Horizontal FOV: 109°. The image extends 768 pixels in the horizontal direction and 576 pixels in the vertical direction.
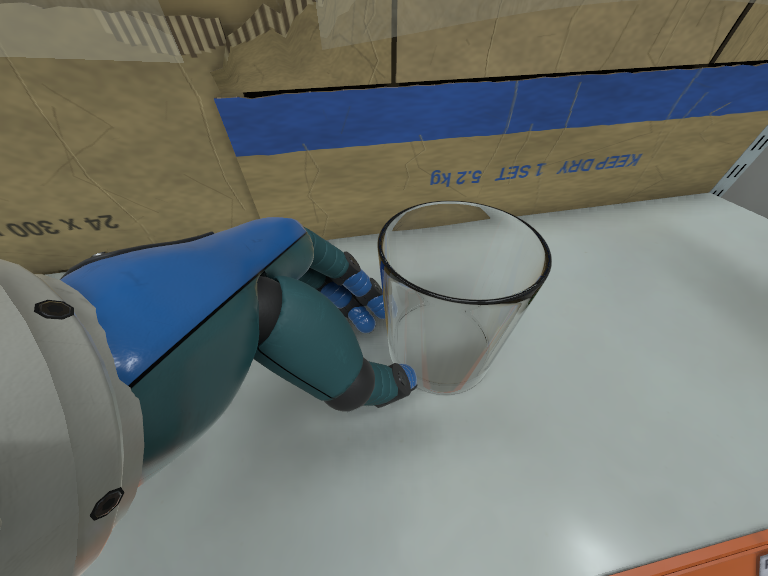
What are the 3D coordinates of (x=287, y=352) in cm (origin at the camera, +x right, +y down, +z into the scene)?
(-2.9, 1.9, 8.2)

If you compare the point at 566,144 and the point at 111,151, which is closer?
the point at 111,151

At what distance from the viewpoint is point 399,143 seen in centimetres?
23.7

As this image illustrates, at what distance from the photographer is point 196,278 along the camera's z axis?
0.206 feet

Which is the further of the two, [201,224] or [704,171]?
[704,171]

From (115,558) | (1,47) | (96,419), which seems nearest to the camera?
(96,419)

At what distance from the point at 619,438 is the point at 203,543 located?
218 mm

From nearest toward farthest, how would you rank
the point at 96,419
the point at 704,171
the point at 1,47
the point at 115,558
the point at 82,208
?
the point at 96,419 < the point at 115,558 < the point at 1,47 < the point at 82,208 < the point at 704,171

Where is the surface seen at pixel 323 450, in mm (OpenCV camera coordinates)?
(-33, 90, 152)

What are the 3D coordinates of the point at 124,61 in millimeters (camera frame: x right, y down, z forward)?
(-165, -144, 175)

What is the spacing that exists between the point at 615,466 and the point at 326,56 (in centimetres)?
30.3

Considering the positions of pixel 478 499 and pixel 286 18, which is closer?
pixel 478 499

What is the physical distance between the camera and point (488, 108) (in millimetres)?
231

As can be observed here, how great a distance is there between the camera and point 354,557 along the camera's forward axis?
0.12 metres

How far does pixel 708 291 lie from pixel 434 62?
0.29 m

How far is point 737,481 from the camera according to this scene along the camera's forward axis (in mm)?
138

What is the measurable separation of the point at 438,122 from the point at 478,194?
8.8 cm

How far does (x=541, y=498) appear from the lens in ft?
0.44

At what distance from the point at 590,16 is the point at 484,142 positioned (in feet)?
0.33

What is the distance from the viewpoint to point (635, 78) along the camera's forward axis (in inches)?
9.23

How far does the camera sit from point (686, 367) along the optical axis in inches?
7.14

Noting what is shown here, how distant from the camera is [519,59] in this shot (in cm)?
21.2

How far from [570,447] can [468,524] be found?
70 millimetres
